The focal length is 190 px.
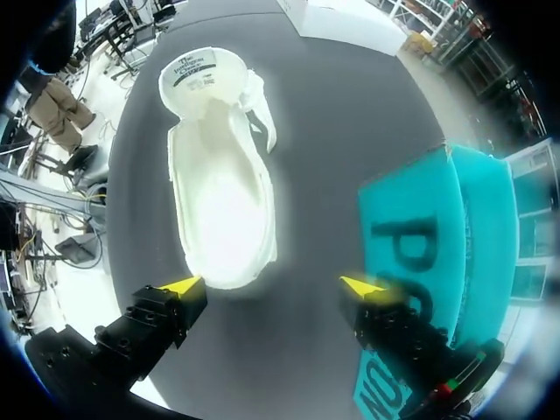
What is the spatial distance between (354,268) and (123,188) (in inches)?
14.51

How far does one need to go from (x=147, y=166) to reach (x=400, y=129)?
0.438 metres

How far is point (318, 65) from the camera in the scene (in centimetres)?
26.8

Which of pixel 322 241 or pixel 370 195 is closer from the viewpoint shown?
pixel 370 195

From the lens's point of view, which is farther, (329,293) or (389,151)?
(389,151)

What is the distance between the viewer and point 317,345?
208 mm

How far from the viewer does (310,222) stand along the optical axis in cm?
22.9

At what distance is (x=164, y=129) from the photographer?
23.7 centimetres

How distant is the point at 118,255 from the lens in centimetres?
21.0

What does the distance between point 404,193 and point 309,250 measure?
132 millimetres

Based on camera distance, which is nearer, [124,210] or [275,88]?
[124,210]

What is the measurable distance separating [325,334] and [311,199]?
0.626ft

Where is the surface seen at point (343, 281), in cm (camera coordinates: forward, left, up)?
(9.7, -4.1, -4.1)

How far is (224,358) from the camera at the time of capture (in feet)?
0.656

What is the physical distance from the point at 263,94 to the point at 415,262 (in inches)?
11.76

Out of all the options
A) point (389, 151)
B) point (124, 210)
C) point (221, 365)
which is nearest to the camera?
point (221, 365)

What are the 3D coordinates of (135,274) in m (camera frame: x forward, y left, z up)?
(0.209, 0.209, -0.094)

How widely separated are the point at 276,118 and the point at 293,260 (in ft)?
0.652

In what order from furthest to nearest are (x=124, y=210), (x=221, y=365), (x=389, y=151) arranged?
(x=389, y=151)
(x=124, y=210)
(x=221, y=365)

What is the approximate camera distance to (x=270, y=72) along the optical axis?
0.849 ft

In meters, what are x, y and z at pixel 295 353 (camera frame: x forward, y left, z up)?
(0.205, -0.031, -0.203)

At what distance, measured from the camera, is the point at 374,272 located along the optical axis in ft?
0.641

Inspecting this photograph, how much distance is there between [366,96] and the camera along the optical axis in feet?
0.863
